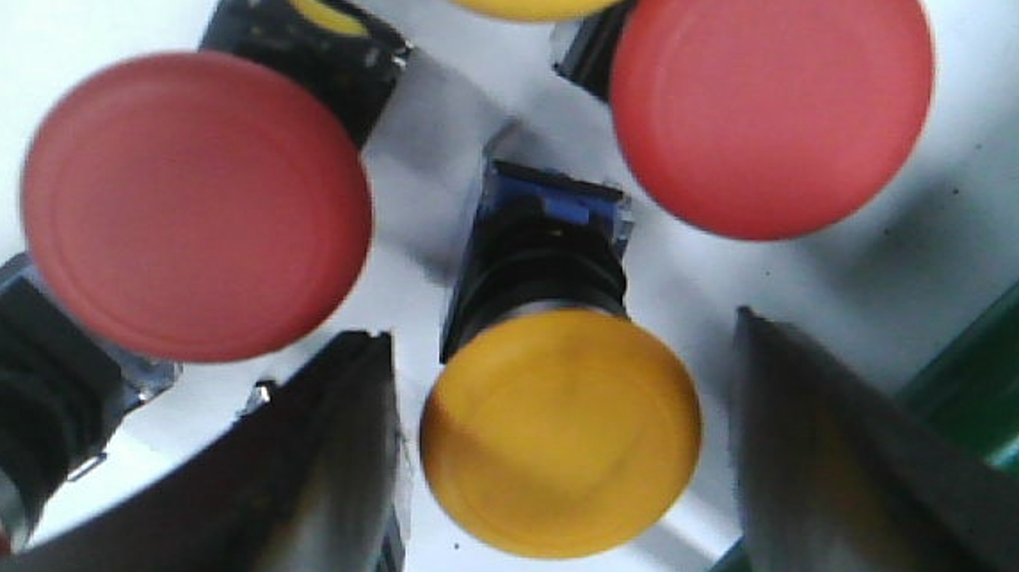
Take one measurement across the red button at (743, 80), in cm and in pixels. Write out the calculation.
Physical size ≈ 3.7 cm
Endpoints: (612, 80), (932, 80)
Apparent size = 932 − 612 = 320 px
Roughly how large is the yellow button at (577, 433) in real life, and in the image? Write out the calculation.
Physical size ≈ 3.7 cm
Endpoints: (422, 433), (699, 433)
Apparent size = 699 − 422 = 277 px
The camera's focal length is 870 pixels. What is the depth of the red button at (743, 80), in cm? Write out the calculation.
Depth = focal length × physical size / apparent size = 870 × 3.7 / 320 = 10.1 cm
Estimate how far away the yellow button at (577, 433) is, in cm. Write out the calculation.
Depth = focal length × physical size / apparent size = 870 × 3.7 / 277 = 11.6 cm
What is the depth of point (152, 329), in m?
0.103
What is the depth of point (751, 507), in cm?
11.4
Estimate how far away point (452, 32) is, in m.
0.170
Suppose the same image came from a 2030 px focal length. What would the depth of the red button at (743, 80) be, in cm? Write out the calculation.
Depth = focal length × physical size / apparent size = 2030 × 3.7 / 320 = 23.5 cm
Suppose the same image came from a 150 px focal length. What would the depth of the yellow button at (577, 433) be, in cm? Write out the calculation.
Depth = focal length × physical size / apparent size = 150 × 3.7 / 277 = 2.0 cm
